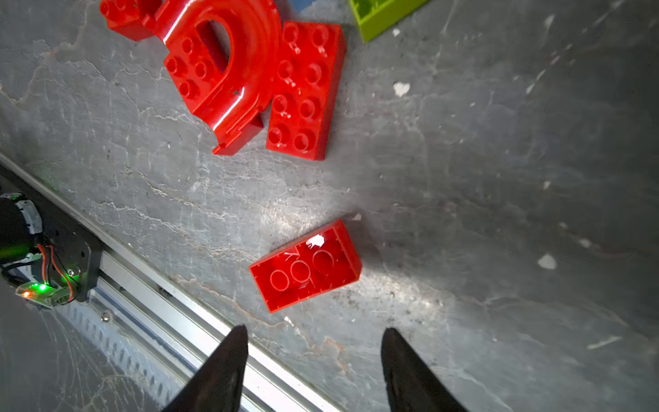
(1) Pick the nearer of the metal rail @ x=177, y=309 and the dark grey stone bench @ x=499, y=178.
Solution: The dark grey stone bench.
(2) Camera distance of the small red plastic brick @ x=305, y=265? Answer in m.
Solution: 0.138 m.
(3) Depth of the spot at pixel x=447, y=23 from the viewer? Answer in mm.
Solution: 115 mm.
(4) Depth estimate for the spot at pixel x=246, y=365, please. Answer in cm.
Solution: 7.6 cm.
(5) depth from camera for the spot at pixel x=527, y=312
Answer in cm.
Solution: 12.3 cm.
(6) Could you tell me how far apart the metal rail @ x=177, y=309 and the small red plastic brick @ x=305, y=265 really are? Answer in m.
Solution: 0.148 m.
